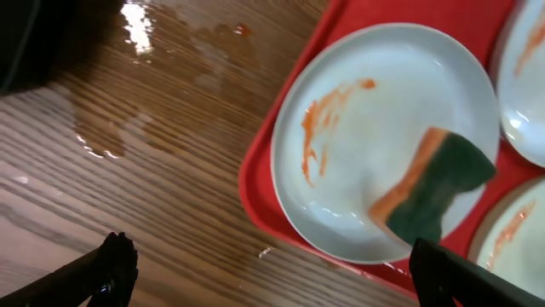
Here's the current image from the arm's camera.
Quick question: the plate near [396, 81] or the red tray near [470, 20], which is closer to the gripper's fingertips?
The plate.
Centring the sponge near [451, 167] horizontally in the frame: does it need to travel right or left?
Left.
Given the sponge near [451, 167], is the plate near [396, 81] down or up from it in the picture?
Up.
